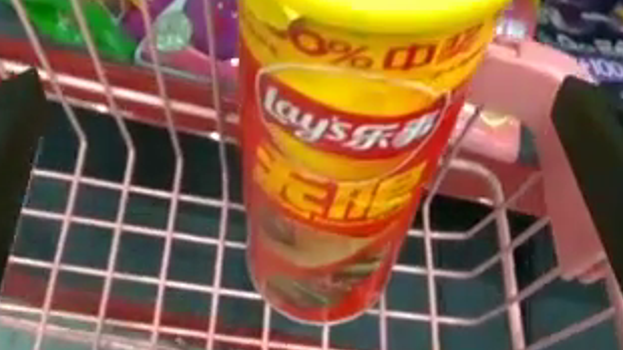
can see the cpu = 0
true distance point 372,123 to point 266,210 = 2.8 inches
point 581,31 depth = 21.6 inches
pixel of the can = 376,75
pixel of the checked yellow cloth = checked yellow cloth not visible
